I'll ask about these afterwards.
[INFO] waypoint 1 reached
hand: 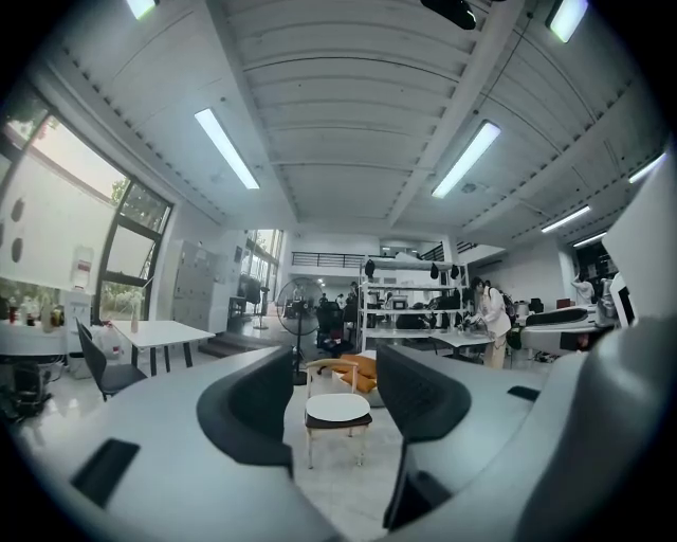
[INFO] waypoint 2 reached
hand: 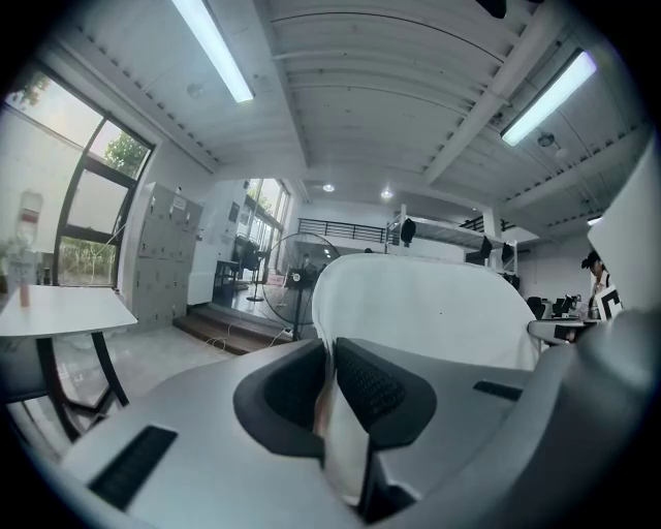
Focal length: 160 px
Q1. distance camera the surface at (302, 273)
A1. 1.41 m.

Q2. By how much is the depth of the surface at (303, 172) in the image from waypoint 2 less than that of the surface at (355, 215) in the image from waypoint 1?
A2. 0.96 m.

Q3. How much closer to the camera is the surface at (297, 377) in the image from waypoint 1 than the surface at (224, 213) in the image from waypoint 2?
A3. 1.15 m.

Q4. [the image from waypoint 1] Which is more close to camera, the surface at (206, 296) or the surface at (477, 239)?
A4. The surface at (206, 296).

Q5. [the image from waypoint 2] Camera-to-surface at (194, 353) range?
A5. 1.32 m.

